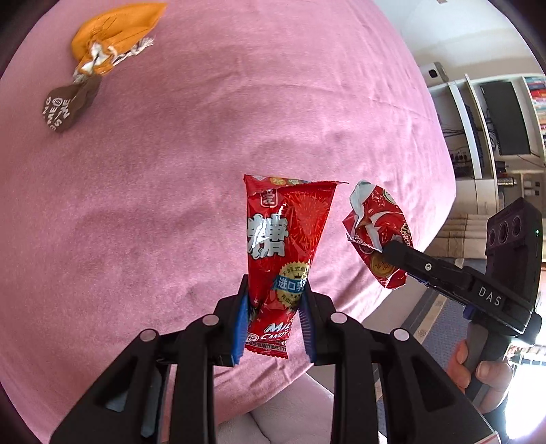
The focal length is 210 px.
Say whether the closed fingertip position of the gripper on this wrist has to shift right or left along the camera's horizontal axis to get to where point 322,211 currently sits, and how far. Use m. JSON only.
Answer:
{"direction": "right", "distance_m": 0.023}

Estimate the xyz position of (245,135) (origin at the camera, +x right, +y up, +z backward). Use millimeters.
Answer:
(-31, 98, -207)

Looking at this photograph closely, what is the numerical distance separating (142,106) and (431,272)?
0.292 meters

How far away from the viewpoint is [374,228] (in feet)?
0.488

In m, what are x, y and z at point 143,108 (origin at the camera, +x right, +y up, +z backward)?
(-0.131, 0.121, -0.155)

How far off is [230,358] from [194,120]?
0.675 ft

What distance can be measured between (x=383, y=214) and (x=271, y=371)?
21.9 centimetres

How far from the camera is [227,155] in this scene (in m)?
0.200

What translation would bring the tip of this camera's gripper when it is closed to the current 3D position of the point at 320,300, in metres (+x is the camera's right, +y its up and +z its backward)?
(0.022, 0.002, 0.040)

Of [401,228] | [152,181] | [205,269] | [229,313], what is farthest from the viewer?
[205,269]

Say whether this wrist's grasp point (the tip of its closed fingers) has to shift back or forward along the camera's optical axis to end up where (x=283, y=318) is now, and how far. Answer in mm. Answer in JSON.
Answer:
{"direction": "back", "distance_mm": 30}

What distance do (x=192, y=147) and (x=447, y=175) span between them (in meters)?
0.760

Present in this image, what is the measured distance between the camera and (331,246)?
0.853 ft

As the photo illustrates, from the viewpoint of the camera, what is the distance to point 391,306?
0.869 m

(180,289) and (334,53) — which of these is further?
(334,53)

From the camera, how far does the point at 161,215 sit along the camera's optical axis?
0.174 metres

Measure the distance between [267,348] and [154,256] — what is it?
13.2 centimetres

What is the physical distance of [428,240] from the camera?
1.423 feet

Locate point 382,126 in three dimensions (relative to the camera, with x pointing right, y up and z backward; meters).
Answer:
(0.201, 0.190, -0.320)

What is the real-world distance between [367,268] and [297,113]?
23.9cm

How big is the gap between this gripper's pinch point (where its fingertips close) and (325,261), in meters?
0.141

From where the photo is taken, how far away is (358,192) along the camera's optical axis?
156 millimetres

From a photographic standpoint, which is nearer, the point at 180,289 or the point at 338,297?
the point at 180,289

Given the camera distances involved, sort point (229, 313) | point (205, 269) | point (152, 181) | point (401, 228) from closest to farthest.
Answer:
point (229, 313)
point (401, 228)
point (152, 181)
point (205, 269)

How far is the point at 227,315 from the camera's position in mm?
79

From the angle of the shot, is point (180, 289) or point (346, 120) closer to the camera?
point (180, 289)

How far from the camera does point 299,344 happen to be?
236 mm
